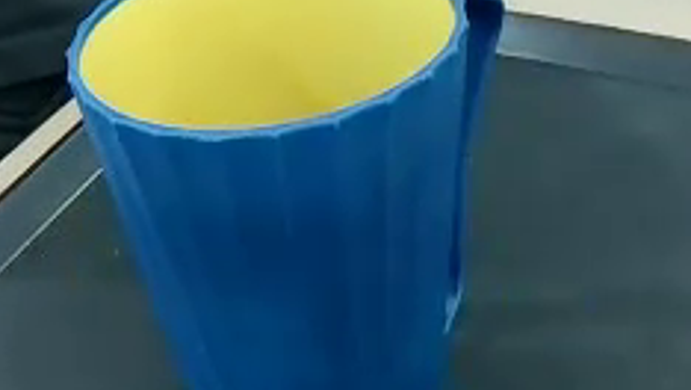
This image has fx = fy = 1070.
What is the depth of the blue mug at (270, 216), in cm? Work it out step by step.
Real size ≈ 7.5 cm
Edge pixels: (112, 193), (462, 244)
Size in the image = √((462 − 112)² + (244 − 193)²) = 354 px
Distance from the camera = focal length × real size / size in the image = 1070 × 7.5 / 354 = 22.7 cm
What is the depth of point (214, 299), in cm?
21.3
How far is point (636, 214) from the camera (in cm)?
32.7
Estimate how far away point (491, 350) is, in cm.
29.0
